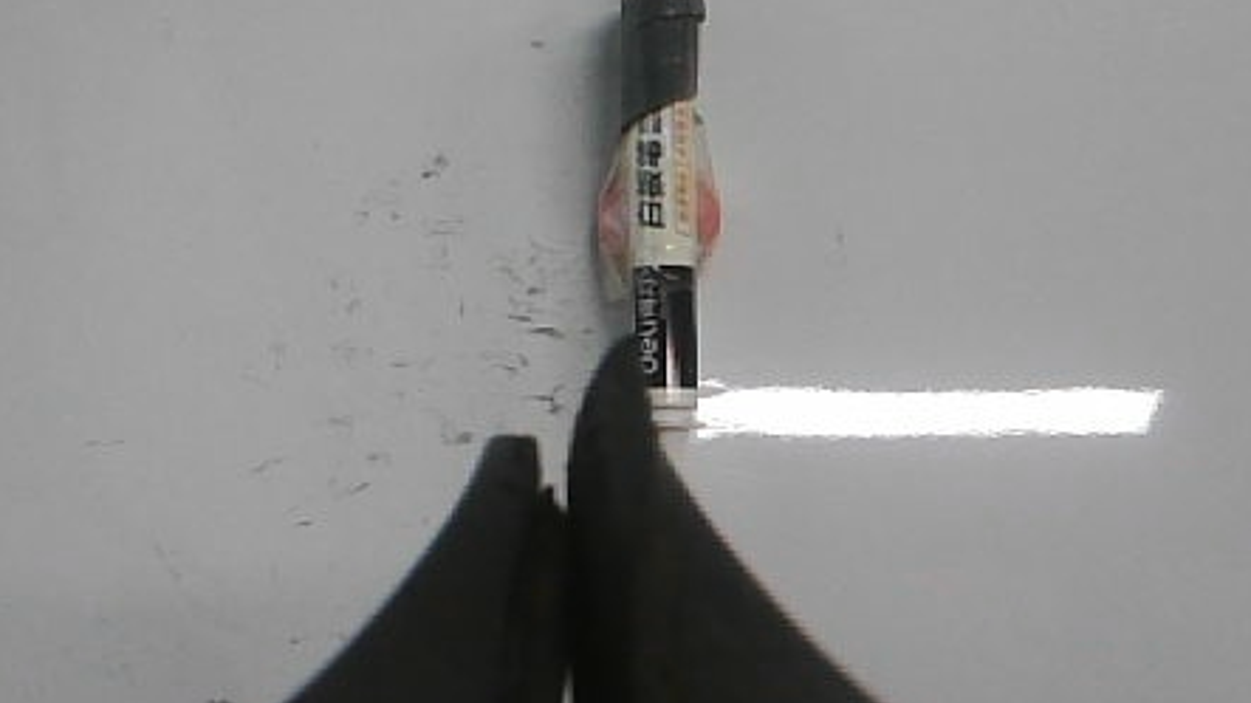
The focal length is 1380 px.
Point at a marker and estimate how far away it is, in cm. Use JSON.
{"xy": [662, 207], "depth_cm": 31.7}
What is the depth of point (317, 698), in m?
0.08
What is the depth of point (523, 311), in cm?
33.9
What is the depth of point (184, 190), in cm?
34.6
